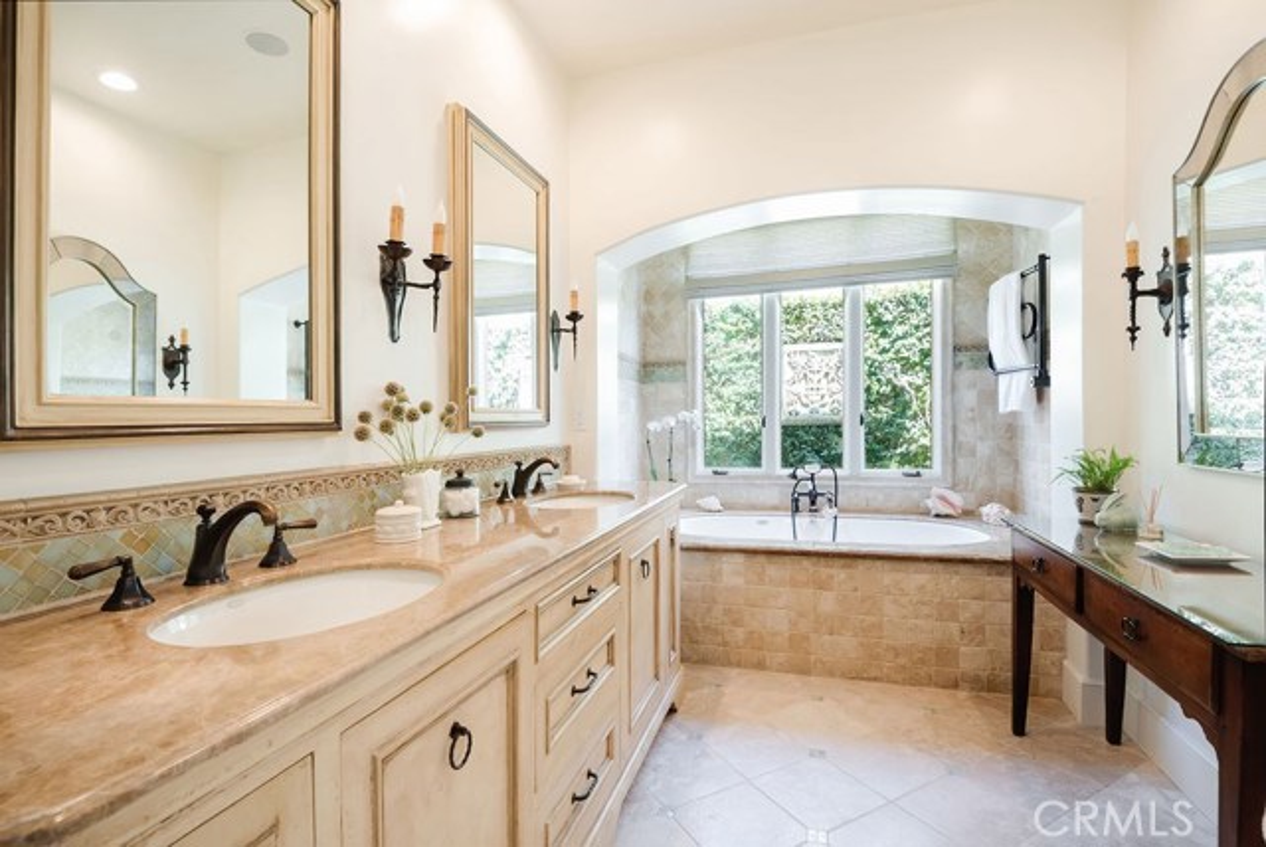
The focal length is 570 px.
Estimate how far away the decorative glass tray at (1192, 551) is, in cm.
143.8
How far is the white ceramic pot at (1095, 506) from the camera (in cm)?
202.0
